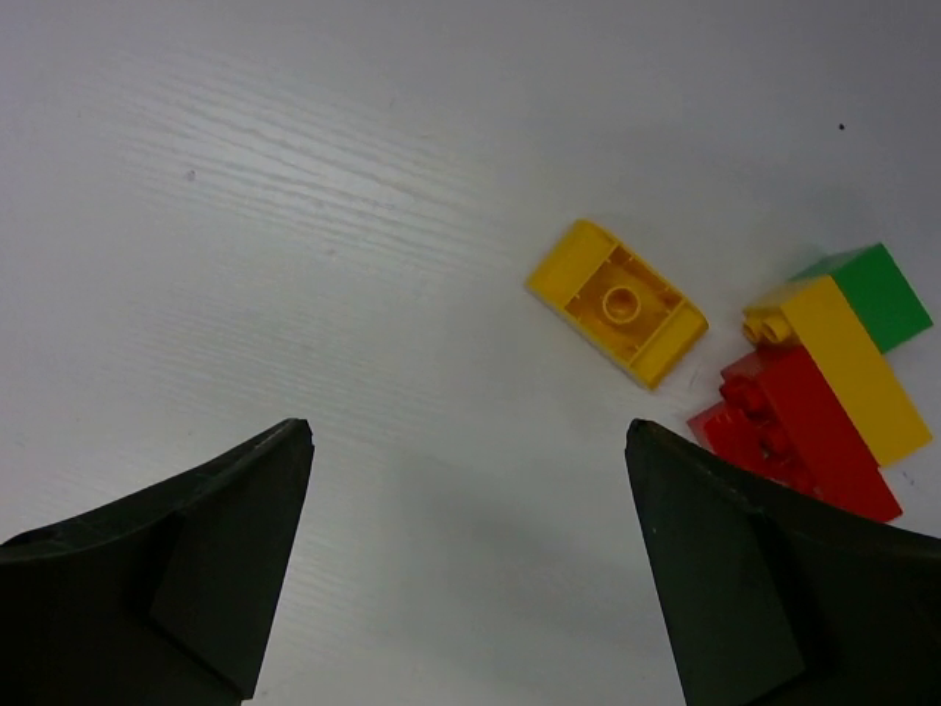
> To back away from the green brick seen at (x=868, y=275), should the gripper move toward the right or left side of the image?
Left
> To tow the yellow brick seen at (x=809, y=312) closer to the centre of the photo, which side of it should the rope be tied to, right or left?
Left
